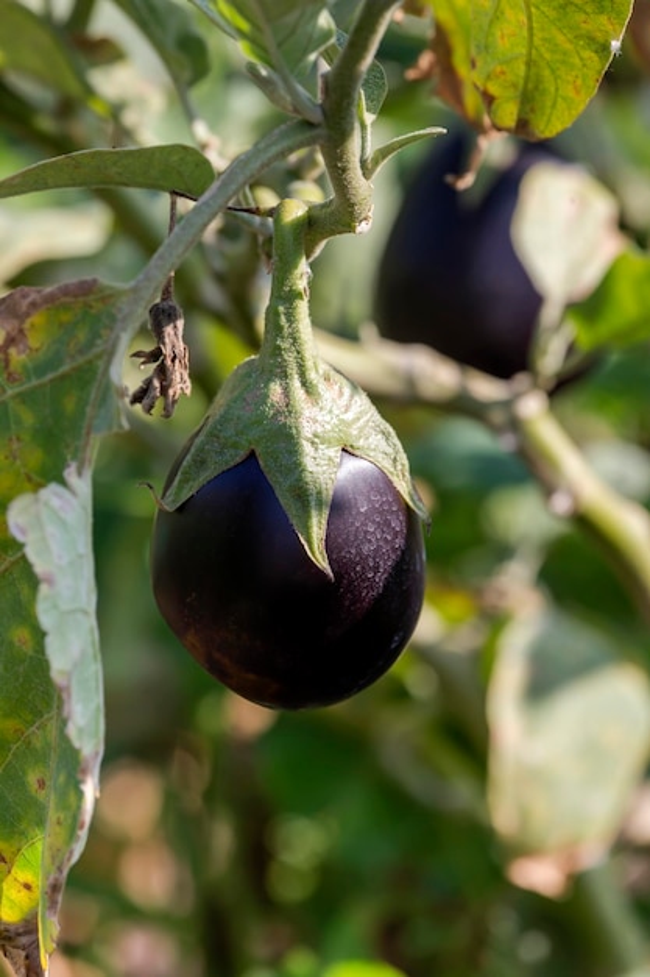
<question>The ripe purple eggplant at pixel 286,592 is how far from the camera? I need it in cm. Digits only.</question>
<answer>71.0</answer>
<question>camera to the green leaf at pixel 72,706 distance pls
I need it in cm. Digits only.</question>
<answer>64.7</answer>
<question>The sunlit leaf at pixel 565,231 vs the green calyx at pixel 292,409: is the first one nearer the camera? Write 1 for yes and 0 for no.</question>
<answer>0</answer>
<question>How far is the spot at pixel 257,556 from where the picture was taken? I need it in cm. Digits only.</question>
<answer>70.8</answer>
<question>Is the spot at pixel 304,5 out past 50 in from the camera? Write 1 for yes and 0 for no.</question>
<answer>0</answer>
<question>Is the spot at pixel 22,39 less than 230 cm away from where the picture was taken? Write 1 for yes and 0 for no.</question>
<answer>1</answer>
